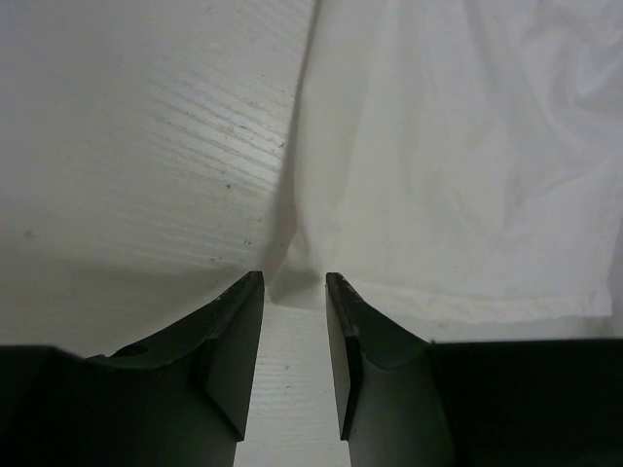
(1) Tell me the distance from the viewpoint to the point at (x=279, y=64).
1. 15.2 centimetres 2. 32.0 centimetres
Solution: 1.
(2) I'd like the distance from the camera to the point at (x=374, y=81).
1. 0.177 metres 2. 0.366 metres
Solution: 1.
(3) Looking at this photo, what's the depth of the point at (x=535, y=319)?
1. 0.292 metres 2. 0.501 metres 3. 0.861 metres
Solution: 1.
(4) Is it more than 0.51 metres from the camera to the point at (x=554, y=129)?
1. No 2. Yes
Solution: 1.
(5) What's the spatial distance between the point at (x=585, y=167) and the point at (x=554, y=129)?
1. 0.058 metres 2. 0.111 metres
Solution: 1.
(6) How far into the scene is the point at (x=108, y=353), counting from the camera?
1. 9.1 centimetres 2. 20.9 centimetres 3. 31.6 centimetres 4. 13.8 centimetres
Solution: 4.
